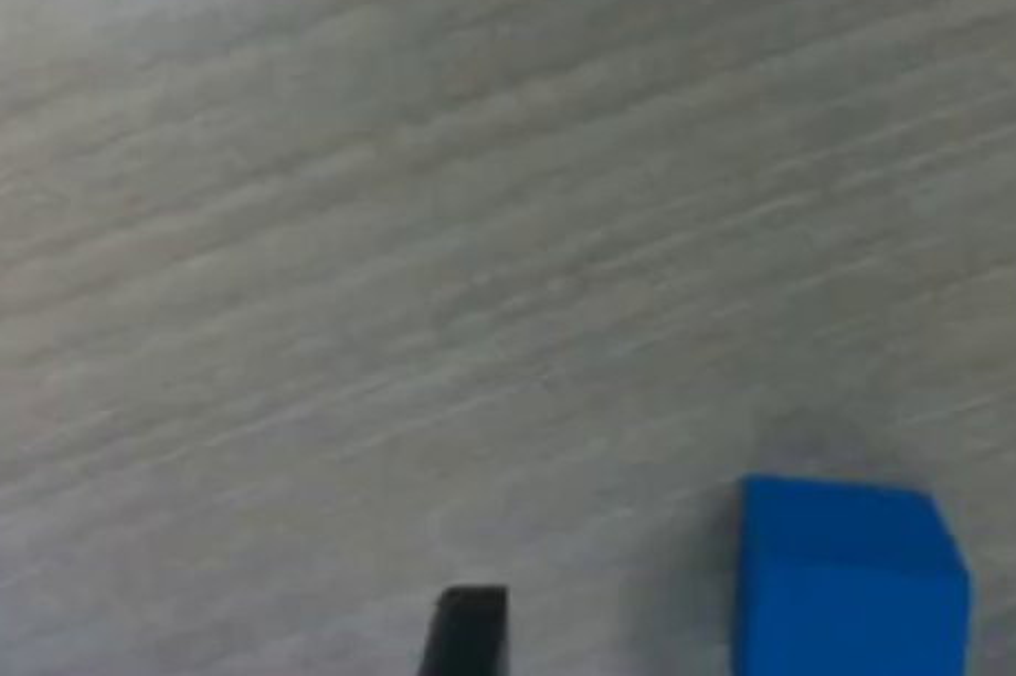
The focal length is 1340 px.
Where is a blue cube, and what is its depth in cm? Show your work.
Pixel: (855, 582)
Edges: (741, 576), (968, 576)
Apparent span = 968 - 741 = 227 px
Real span ~ 2.7 cm
Distance from the camera = focal length * real span / apparent span = 1340 * 2.7 / 227 = 15.9 cm
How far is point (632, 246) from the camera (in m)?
0.178
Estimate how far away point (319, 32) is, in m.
0.175
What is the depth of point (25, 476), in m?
0.184
